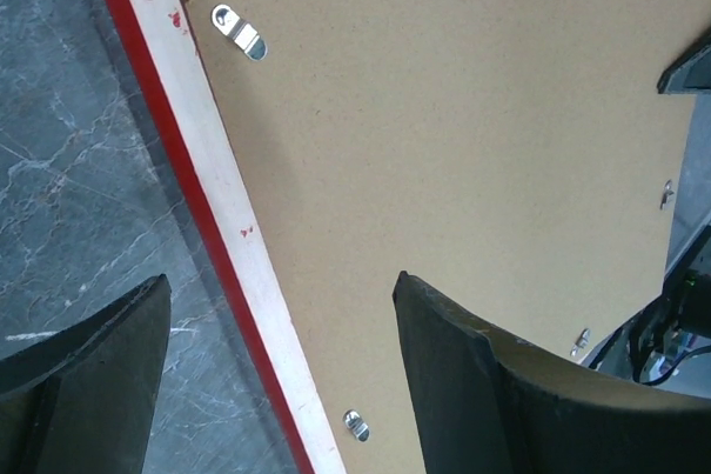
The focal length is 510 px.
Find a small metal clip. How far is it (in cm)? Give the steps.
Pixel: (232, 25)
Edge pixels: (213, 8), (265, 54)
Apparent size = sqrt((265 - 213)**2 + (54 - 8)**2) = 69 px
True size ~ 2.3 cm
Distance = focal length * true size / apparent size = 510 * 2.3 / 69 = 17.0 cm
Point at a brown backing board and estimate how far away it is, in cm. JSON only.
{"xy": [456, 133], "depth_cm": 24.2}
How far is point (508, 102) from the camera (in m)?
0.25
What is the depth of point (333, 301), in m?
0.23
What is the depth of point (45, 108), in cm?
15.9
